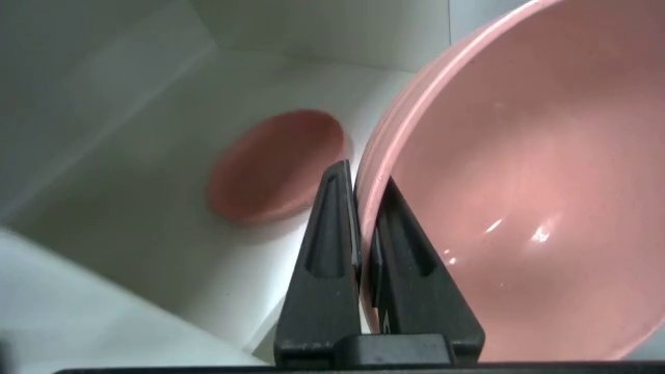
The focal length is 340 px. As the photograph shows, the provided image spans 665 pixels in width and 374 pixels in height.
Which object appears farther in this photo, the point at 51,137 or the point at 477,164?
the point at 51,137

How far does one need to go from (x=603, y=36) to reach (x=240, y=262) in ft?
1.046

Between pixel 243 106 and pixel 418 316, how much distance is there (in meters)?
0.521

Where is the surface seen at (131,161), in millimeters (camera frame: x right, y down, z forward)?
(-296, -46, 509)

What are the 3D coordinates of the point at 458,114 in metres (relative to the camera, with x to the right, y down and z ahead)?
(0.051, -0.031, 0.137)

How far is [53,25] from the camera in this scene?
1.743 ft

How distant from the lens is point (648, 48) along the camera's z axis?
122mm

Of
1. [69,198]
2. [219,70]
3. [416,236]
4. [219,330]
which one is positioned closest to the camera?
[416,236]

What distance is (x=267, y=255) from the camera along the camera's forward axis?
0.344 m

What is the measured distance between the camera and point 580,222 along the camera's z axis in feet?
0.515

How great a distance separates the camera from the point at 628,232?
0.488ft

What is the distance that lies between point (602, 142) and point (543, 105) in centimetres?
3.2

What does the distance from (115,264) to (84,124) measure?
1.189 feet

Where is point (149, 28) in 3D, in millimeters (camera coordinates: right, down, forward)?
(-342, -308, 642)

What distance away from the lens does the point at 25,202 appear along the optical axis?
50.1cm

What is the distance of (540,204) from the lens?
0.161m

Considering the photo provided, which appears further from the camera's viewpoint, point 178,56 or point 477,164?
point 178,56

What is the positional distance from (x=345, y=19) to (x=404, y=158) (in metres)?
0.407

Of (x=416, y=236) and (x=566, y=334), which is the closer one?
(x=416, y=236)

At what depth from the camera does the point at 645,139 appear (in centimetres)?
14.2

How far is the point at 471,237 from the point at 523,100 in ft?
0.210

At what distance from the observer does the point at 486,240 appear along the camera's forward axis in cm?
16.3

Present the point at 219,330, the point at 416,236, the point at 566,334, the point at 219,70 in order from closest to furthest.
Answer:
the point at 416,236
the point at 566,334
the point at 219,330
the point at 219,70
